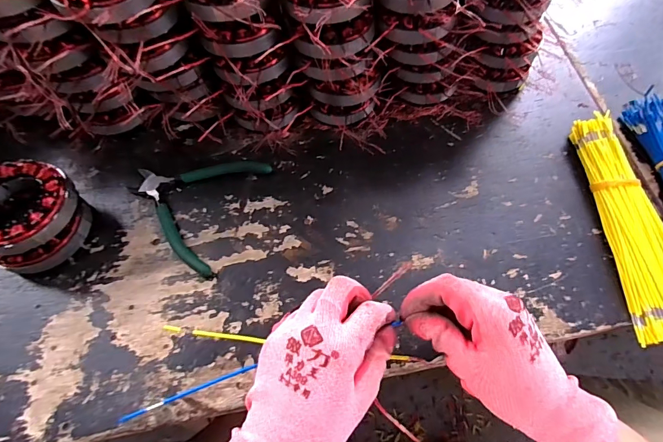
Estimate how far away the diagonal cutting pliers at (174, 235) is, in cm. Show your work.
Opposite edges: (267, 163), (203, 278)
Actual size across the view ≈ 14.3 cm
Size in pixels = √((267 − 203)² + (278 − 163)²) = 132 px
Focal length ≈ 380 px
Depth = focal length × actual size ÷ size in pixels = 380 × 14.3 ÷ 132 = 41.2 cm
